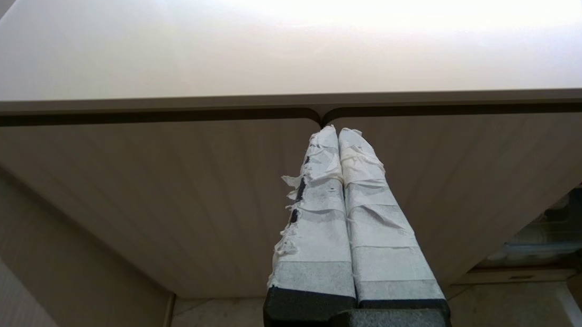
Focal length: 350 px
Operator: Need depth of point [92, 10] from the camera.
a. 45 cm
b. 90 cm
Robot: a
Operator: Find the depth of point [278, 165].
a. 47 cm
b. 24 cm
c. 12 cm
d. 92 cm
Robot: a
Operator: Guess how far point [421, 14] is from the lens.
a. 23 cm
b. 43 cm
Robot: b
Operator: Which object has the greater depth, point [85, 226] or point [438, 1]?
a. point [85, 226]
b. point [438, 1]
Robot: a
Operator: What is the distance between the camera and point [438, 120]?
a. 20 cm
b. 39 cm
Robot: b
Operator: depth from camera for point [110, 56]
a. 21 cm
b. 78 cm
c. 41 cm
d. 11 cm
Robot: c
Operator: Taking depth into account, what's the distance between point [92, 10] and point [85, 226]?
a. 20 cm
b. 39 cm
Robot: b
